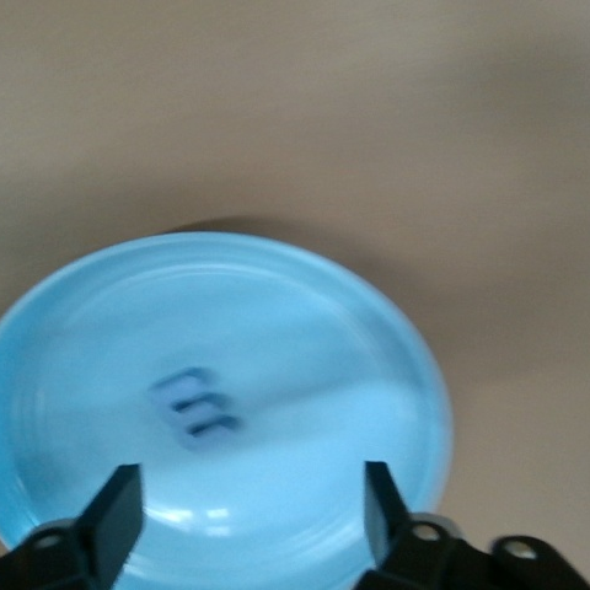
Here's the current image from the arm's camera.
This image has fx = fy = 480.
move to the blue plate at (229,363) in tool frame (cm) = left by 1, up by 3 and forward by 5
